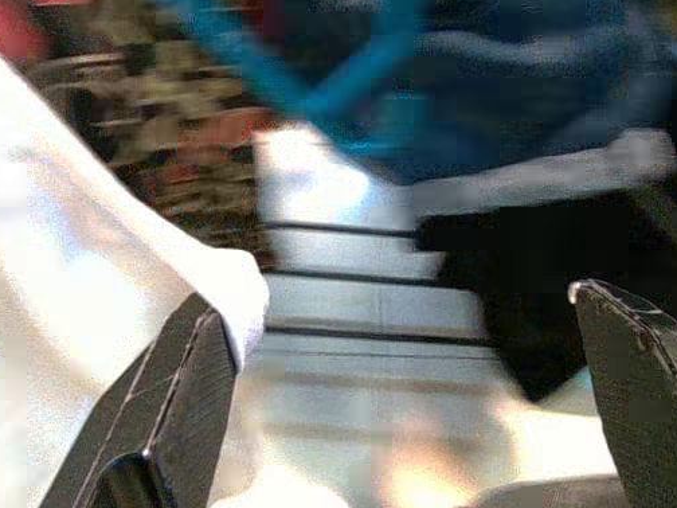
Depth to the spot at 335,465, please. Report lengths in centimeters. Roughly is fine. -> 85 centimeters
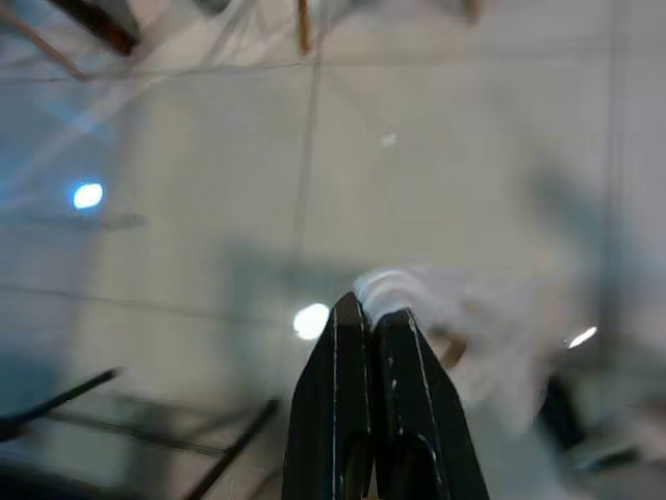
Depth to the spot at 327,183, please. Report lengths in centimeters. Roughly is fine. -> 88 centimeters
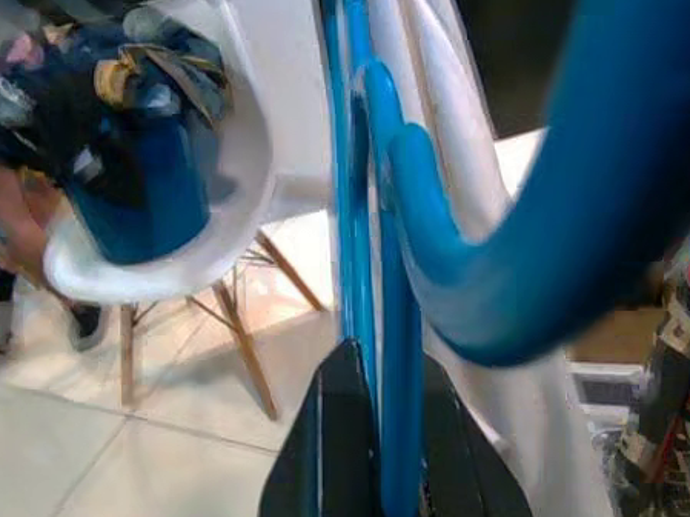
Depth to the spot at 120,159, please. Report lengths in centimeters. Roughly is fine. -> 91 centimeters
